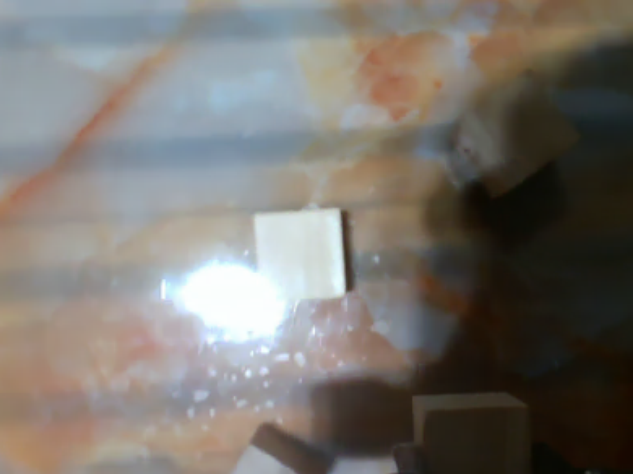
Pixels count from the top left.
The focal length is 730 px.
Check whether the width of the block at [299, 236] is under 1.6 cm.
nope

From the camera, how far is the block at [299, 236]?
around 24 cm

